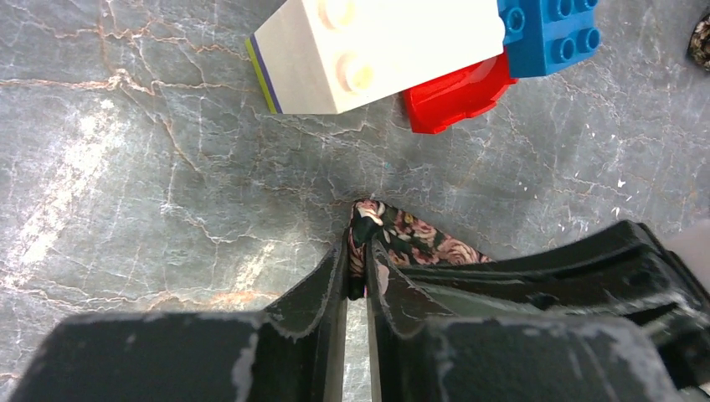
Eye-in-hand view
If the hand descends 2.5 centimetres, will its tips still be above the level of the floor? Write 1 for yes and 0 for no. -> 1
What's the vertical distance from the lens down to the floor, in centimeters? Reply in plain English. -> The camera is at 17.0 centimetres.
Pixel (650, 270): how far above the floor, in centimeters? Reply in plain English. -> Its height is 11.1 centimetres.
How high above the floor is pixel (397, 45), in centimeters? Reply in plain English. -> Its height is 7.9 centimetres.
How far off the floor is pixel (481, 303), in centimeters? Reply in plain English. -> It's 6.9 centimetres up.
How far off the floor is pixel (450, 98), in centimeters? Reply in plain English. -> It's 2.2 centimetres up.
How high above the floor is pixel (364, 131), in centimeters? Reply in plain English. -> Its height is 0.0 centimetres.
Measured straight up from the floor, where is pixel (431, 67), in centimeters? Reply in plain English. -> Its height is 7.8 centimetres.
